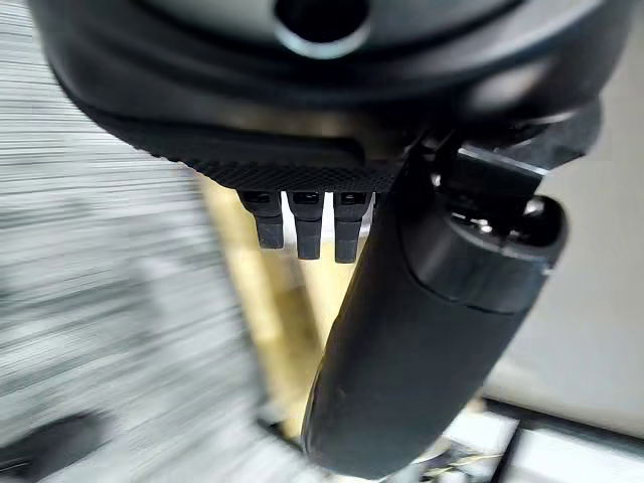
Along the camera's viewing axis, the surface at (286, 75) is 0.044 m out.
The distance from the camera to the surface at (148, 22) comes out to 0.038 m.
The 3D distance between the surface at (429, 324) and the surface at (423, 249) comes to 0.014 m.
